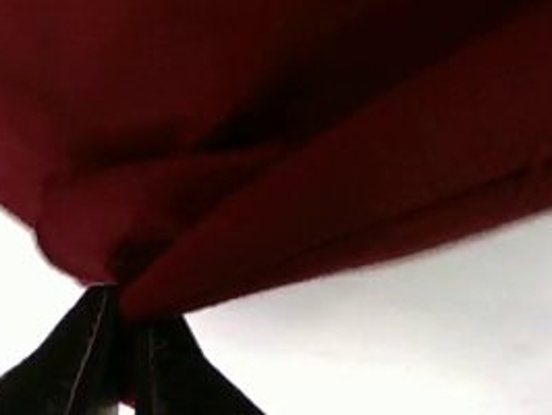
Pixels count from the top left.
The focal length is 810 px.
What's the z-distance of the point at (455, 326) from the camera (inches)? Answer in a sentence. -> Judging by eye, the point at (455, 326) is 6.2 inches from the camera.
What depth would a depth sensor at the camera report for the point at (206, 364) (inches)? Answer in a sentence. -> Along the camera's viewing axis, the point at (206, 364) is 4.1 inches out.
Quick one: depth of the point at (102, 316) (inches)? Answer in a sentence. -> Judging by eye, the point at (102, 316) is 4.8 inches from the camera.
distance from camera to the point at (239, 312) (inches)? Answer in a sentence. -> Along the camera's viewing axis, the point at (239, 312) is 6.5 inches out.
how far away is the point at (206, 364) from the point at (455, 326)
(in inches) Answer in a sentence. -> The distance of the point at (455, 326) from the point at (206, 364) is about 2.7 inches.
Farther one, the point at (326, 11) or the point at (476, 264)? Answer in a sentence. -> Between the point at (326, 11) and the point at (476, 264), the greater distance from the camera belongs to the point at (476, 264).
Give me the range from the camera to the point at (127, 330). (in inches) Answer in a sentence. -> Along the camera's viewing axis, the point at (127, 330) is 4.7 inches out.
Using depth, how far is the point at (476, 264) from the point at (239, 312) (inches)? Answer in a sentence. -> The real-world distance between the point at (476, 264) and the point at (239, 312) is approximately 1.9 inches.
